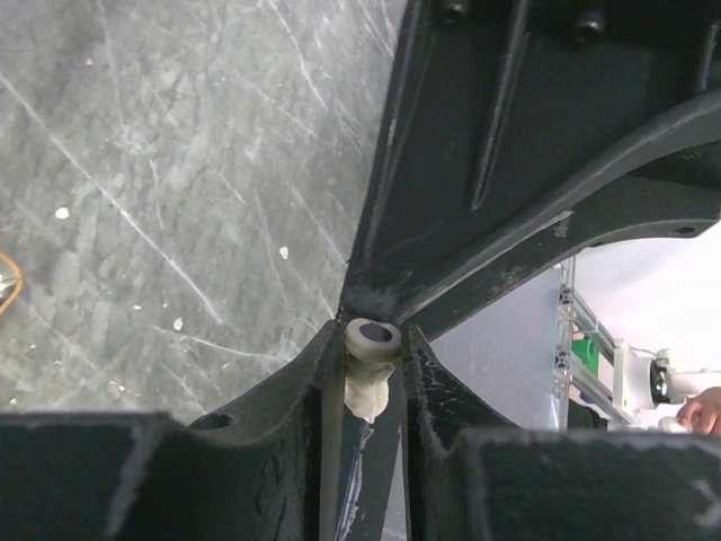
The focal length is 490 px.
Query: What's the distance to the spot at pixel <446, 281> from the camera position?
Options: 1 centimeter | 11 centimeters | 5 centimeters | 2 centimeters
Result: 11 centimeters
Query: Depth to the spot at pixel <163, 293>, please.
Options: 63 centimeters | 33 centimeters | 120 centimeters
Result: 33 centimeters
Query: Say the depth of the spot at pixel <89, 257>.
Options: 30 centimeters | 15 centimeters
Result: 30 centimeters
